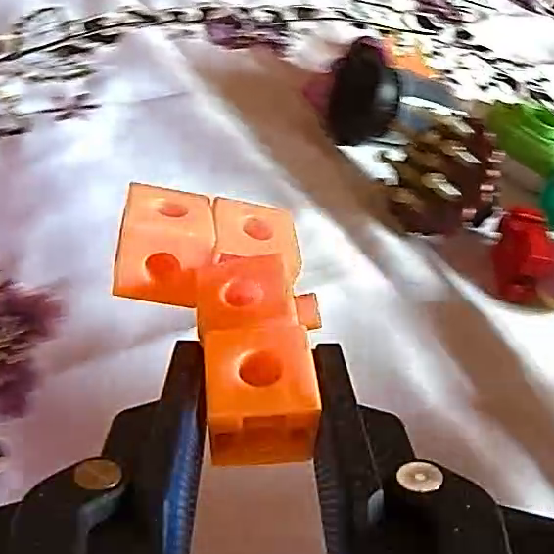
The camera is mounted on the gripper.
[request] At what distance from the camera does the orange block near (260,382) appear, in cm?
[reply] about 10.1 cm
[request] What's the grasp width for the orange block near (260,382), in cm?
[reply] about 1.9 cm
